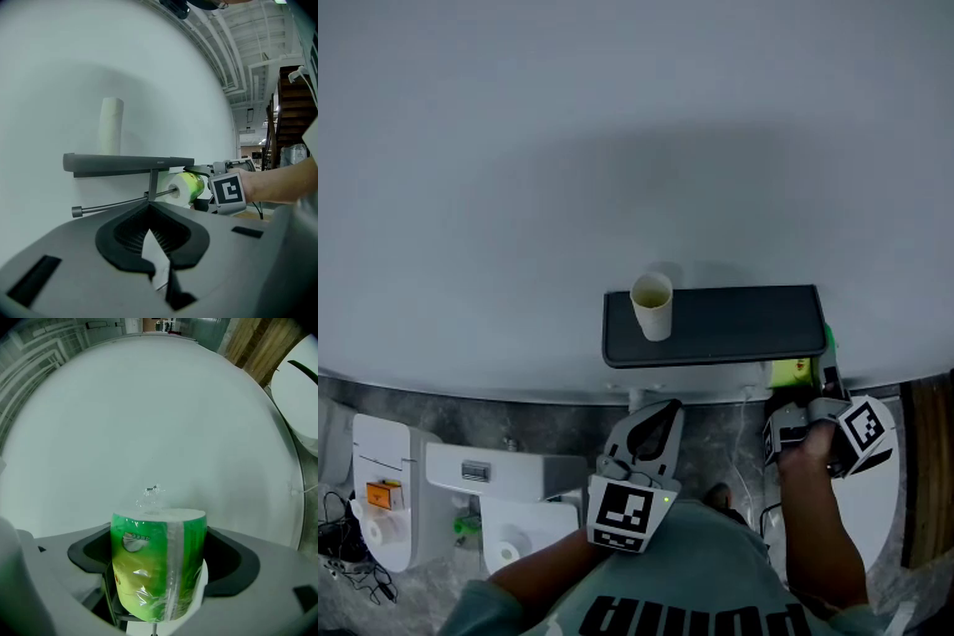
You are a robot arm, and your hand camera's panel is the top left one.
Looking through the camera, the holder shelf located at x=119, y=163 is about 11.6 cm away.
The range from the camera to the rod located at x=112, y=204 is 14.3 cm.
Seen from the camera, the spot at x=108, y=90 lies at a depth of 17.4 cm.
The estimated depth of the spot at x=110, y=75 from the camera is 17.2 cm.
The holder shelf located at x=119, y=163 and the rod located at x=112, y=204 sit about 8.4 cm from each other.
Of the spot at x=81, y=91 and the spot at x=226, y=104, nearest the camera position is the spot at x=81, y=91.
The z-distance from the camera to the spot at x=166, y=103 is 31.4 cm.
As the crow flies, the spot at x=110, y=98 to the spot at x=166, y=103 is 23.9 cm.
